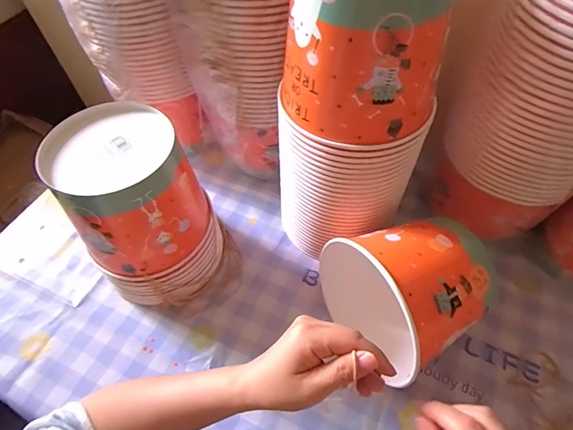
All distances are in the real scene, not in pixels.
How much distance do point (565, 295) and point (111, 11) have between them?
67.2 centimetres

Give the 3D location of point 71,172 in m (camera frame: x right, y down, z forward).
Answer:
(-0.217, -0.043, 0.374)

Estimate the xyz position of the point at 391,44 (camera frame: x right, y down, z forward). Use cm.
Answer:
(8.0, -12.9, 28.1)

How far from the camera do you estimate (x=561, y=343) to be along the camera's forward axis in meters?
0.463

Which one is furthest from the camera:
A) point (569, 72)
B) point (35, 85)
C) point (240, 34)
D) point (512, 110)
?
point (35, 85)

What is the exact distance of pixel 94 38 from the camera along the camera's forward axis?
470mm

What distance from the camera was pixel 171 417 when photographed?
0.316m

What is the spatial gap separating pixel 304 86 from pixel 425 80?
0.104 metres

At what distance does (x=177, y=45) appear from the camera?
483 millimetres

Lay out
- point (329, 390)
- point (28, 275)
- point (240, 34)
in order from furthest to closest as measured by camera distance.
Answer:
point (28, 275) → point (240, 34) → point (329, 390)

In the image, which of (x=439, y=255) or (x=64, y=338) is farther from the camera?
(x=64, y=338)

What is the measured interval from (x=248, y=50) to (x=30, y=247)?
426mm

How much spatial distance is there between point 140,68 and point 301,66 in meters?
0.267

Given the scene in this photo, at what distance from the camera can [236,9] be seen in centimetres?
38.1

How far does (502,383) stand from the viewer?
0.437 meters

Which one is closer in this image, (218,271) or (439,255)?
(439,255)

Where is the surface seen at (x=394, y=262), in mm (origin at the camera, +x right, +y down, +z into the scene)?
(104, 45, 354)

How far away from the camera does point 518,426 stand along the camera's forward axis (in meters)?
0.407

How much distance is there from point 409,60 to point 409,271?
0.185m

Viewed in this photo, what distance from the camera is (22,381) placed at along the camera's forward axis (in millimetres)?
439

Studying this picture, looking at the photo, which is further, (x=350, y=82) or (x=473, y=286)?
(x=473, y=286)

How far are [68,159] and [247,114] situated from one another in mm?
217

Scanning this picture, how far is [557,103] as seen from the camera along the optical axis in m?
0.328
